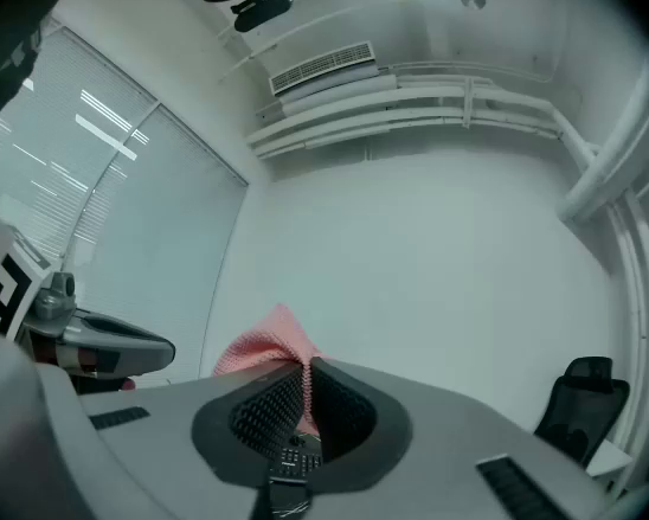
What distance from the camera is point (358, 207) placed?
1.40 meters

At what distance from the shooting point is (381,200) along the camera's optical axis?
1.36 m

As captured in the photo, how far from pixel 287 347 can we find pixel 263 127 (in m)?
2.37

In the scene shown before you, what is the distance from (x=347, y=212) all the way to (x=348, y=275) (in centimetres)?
52.5

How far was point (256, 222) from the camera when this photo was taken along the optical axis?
169.7cm

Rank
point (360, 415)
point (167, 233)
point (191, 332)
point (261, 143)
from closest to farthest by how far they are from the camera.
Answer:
point (360, 415), point (167, 233), point (191, 332), point (261, 143)

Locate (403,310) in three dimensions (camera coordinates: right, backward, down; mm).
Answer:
(488, -1032, 308)

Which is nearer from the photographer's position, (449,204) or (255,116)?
(449,204)

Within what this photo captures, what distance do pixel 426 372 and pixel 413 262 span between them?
26.87 inches

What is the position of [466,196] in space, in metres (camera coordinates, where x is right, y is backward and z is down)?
(1.079, -1.146, -0.495)

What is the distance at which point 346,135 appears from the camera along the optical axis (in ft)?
4.75

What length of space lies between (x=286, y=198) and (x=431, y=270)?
1.42 metres

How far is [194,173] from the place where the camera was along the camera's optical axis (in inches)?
44.35

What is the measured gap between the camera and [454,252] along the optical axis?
105.0 centimetres

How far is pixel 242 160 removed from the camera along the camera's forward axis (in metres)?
1.52

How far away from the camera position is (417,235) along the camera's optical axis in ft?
3.85

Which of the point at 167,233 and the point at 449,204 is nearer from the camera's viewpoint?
the point at 167,233

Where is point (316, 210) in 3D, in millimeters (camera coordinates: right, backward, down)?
(-64, -1523, -432)

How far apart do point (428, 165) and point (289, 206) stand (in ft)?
4.25

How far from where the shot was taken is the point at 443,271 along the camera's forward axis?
3.389 feet

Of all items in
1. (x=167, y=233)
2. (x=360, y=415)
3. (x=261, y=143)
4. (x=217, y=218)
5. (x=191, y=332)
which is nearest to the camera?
(x=360, y=415)

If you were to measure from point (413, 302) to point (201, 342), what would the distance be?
1.60 m

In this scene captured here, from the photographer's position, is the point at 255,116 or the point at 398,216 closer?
the point at 398,216
